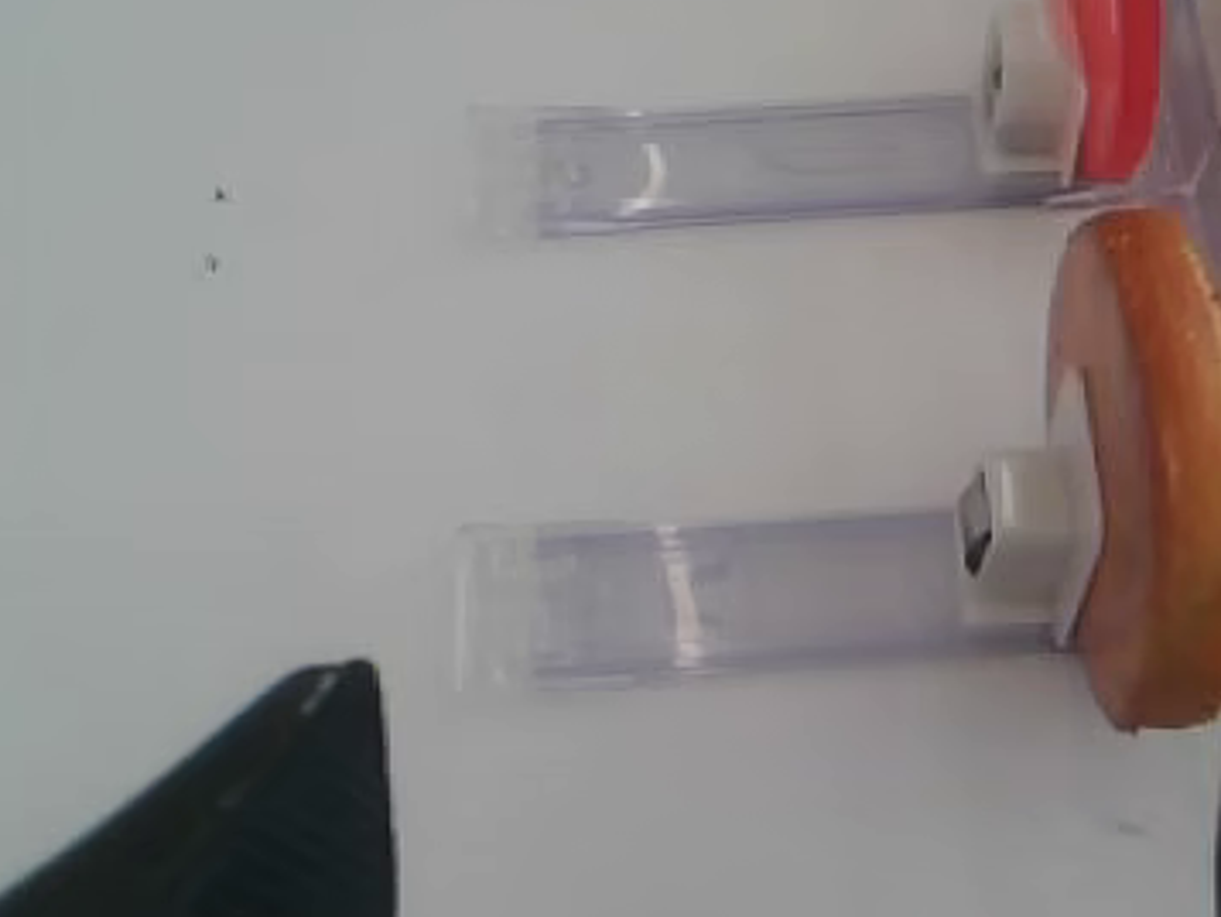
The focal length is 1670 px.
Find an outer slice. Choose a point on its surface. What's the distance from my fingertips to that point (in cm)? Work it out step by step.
Where the fingertips would meet: at (808, 732), depth ≈ 12.1 cm
Outer slice: at (1137, 313), depth ≈ 28.4 cm
Ahead = object depth - fingertip depth = 28.4 - 12.1 = 16.3 cm
Right of the fingertips ≈ 5.7 cm
Down from the fingertips ≈ -3.4 cm
Distance = √(ahead² + right² + down²) = √(16.3² + 5.7² + (-3.4)²) = 17.6 cm
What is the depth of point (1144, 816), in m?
0.333
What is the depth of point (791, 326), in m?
0.389
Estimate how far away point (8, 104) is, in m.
0.421
